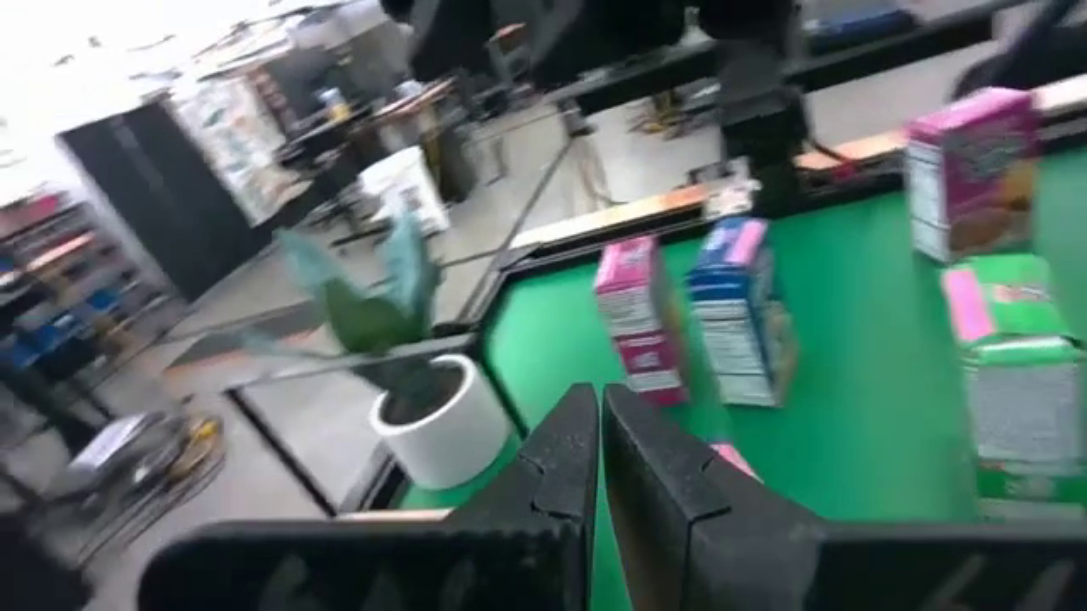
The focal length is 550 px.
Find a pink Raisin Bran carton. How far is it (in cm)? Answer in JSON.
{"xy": [636, 297], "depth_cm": 39.5}
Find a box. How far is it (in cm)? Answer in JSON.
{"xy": [972, 146], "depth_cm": 41.0}
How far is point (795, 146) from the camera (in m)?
0.596
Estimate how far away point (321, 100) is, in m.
4.199
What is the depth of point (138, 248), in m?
4.419
